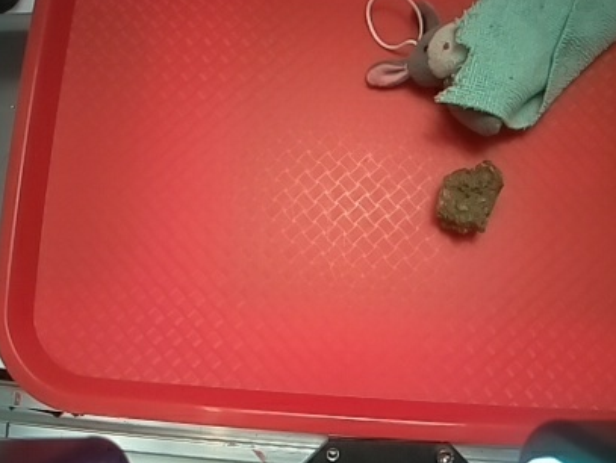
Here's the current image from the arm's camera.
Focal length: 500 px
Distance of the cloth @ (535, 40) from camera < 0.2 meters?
No.
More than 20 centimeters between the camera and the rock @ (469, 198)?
Yes.
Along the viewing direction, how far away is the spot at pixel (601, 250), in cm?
27.7 centimeters.
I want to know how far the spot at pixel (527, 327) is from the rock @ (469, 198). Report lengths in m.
0.079 meters.
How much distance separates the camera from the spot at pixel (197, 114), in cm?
30.3 centimeters.
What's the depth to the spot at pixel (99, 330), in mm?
282 millimeters.
